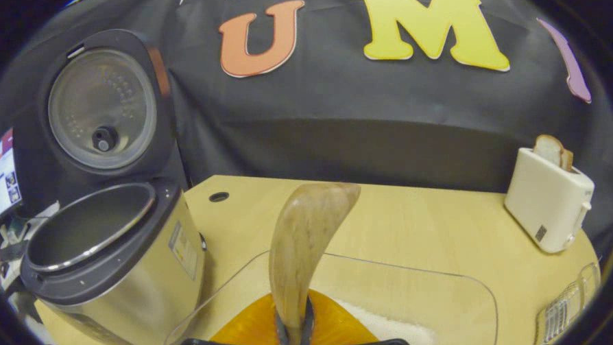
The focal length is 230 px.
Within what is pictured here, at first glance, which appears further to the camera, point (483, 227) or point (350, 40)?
point (350, 40)

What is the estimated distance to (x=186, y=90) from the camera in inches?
31.12

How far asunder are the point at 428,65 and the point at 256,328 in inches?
23.65

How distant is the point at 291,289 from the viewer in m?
0.086

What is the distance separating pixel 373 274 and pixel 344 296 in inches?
2.28

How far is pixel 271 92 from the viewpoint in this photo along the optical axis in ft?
2.094

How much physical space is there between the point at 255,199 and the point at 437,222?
0.407 meters

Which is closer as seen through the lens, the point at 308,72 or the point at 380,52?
the point at 380,52

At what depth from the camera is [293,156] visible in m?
0.681

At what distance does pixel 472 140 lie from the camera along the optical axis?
0.436 metres

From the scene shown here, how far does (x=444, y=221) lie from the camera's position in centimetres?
37.5

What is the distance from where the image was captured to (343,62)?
0.521 meters

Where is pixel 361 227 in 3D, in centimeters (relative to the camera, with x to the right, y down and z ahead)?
(10.0, 10.8, 38.7)

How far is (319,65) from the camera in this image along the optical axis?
1.814 ft

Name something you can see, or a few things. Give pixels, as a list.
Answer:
- wooden spoon (302,242)

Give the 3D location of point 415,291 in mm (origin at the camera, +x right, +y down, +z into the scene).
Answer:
(144, 164, 225)

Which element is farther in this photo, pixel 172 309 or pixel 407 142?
pixel 407 142

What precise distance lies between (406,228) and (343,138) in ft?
1.046
